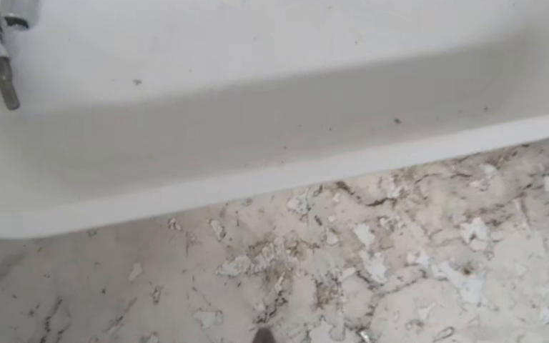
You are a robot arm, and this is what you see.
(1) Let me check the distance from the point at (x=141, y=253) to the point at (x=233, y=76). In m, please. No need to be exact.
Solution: 0.07 m.
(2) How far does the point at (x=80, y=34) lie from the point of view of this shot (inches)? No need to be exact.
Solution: 7 in.
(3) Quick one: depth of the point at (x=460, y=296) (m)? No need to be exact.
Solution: 0.19 m.
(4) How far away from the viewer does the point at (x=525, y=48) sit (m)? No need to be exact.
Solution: 0.21 m.
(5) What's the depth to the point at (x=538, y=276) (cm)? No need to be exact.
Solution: 19 cm.
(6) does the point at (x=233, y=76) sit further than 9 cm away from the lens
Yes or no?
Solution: Yes.
